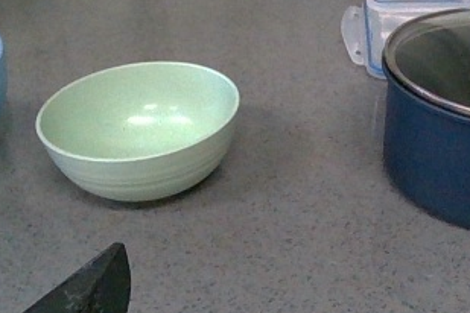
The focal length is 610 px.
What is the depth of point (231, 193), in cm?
41.6
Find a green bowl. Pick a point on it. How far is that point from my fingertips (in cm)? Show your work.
Where the fingertips would meet: pixel (364, 260), depth: about 10.0 cm
Green bowl: pixel (136, 131), depth: about 46.6 cm
Ahead = object depth - fingertip depth = 46.6 - 10.0 = 36.6 cm
Right of the fingertips: about -14.7 cm
Down from the fingertips: about -1.7 cm
Distance = sqrt(ahead^2 + right^2 + down^2) = sqrt(36.6^2 + (-14.7)^2 + (-1.7)^2) = 39.5 cm
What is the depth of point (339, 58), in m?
0.60
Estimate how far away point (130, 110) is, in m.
0.47
